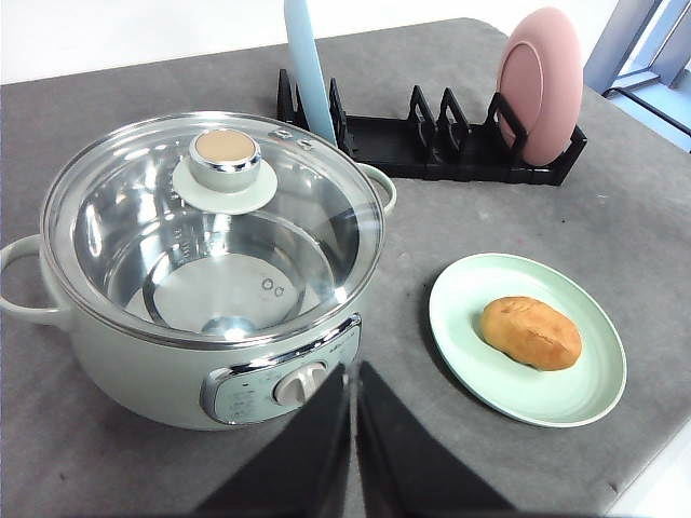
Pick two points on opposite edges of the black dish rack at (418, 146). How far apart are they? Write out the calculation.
Real span: about 10.3 cm
Edges: (453, 179), (458, 105)
Span in pixels = sqrt((458 - 453)^2 + (179 - 105)^2) = 74 px
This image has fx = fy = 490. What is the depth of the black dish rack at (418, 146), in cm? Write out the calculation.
Distance from the camera = focal length * real span / span in pixels = 490 * 10.3 / 74 = 68.2 cm
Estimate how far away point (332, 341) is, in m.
0.332
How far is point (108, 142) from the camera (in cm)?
39.3
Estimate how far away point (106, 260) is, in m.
0.393
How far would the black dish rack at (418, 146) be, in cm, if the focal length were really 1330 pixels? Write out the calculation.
Distance from the camera = focal length * real span / span in pixels = 1330 * 10.3 / 74 = 185.1 cm
